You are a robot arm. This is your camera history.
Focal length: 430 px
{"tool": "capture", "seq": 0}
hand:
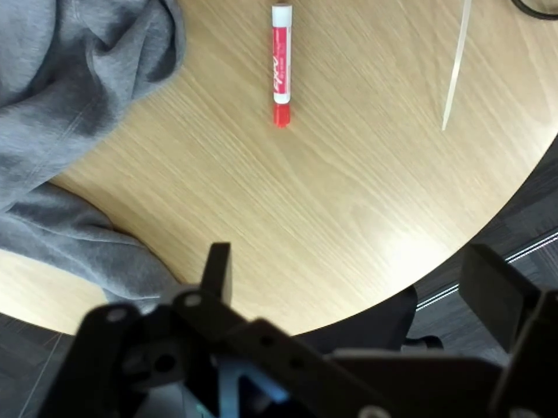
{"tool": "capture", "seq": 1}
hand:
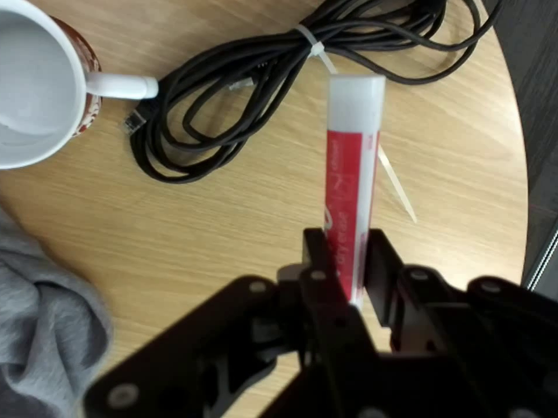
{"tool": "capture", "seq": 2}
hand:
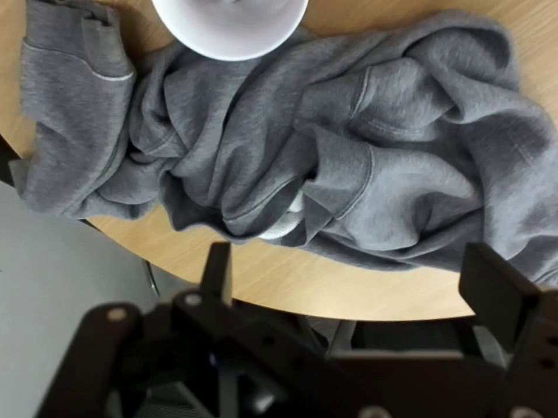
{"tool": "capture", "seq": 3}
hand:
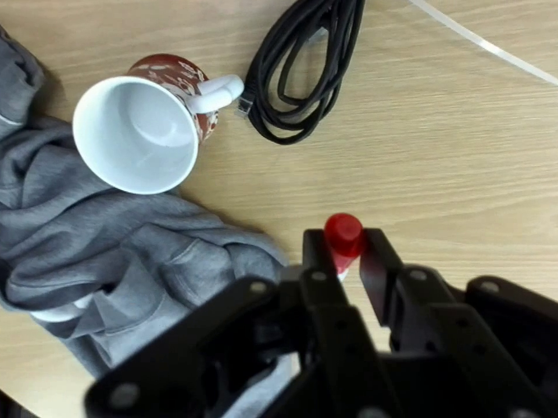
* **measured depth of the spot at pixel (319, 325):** 9.6 centimetres
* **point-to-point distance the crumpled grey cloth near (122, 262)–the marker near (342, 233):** 29.2 centimetres
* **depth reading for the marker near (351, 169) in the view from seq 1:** 14.3 centimetres
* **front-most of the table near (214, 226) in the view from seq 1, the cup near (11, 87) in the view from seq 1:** The cup
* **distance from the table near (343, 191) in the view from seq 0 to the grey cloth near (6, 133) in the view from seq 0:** 35.3 centimetres
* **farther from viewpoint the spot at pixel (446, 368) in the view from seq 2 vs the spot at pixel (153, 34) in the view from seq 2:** The spot at pixel (153, 34) in the view from seq 2
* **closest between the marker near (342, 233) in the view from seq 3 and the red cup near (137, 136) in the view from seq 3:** The marker
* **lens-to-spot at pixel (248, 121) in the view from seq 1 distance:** 30.1 centimetres
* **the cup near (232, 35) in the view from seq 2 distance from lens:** 27.9 centimetres
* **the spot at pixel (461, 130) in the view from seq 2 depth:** 38.2 centimetres
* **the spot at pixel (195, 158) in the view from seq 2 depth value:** 35.3 centimetres
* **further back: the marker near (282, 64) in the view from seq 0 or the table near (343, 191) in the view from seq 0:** The table
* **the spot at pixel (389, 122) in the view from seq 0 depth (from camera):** 46.9 centimetres
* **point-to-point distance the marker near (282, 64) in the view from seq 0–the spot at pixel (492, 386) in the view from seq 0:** 37.0 centimetres
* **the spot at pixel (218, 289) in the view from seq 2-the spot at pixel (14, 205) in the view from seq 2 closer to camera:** The spot at pixel (218, 289) in the view from seq 2
